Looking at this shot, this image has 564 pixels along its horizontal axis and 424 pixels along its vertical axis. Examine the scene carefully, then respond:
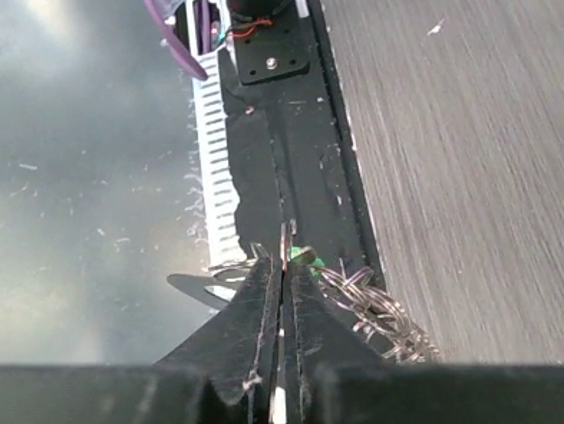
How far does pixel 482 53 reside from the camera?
1.637ft

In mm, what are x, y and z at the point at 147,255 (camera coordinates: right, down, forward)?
(-119, 38, 498)

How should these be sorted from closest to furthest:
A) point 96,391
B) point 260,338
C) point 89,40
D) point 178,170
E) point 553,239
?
1. point 96,391
2. point 260,338
3. point 553,239
4. point 178,170
5. point 89,40

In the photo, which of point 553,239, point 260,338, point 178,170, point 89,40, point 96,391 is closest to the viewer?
point 96,391

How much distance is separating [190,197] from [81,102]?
0.180 m

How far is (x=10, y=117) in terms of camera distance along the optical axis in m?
0.603

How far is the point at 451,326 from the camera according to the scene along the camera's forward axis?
415 millimetres

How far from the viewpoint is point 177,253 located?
491 mm

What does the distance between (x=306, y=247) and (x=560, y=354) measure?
20.3 centimetres

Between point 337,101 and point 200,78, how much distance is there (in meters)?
0.142

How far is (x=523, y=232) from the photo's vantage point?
0.430m

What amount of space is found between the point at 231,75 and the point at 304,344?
49.5 centimetres

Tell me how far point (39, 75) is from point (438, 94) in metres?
0.427

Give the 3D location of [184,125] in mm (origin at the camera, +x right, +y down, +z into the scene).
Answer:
(-94, -83, 545)

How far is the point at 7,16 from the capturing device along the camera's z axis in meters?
0.672

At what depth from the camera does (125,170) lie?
1.770ft

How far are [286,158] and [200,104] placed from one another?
11.2 centimetres

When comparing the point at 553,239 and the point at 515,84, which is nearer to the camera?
the point at 553,239

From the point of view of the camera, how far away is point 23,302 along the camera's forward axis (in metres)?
0.508

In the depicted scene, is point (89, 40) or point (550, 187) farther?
point (89, 40)

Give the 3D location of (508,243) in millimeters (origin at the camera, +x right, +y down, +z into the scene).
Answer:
(175, 24, 429)

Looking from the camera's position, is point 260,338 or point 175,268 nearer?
point 260,338

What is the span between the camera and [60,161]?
562 mm
